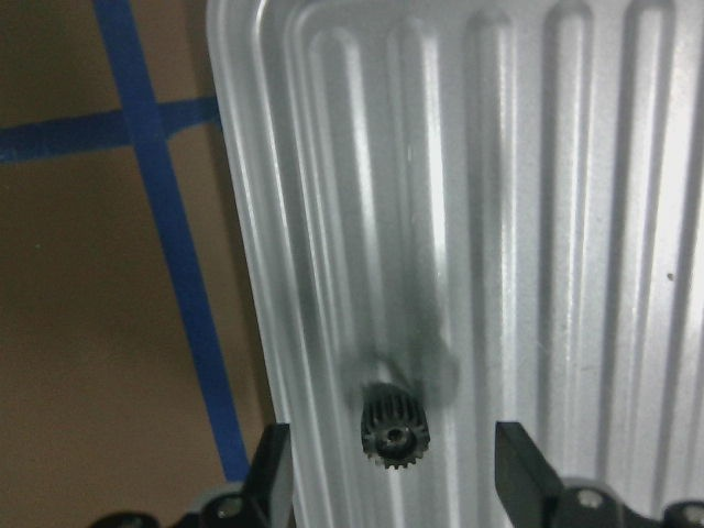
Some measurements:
Taken left-right from the claw, the ribbed metal tray at pixel column 573, row 220 is located 5.2 centimetres to the right.
For the arm to point straight at the ribbed metal tray at pixel column 573, row 220, its up/down shift in the gripper's own frame is 7.1 centimetres up.
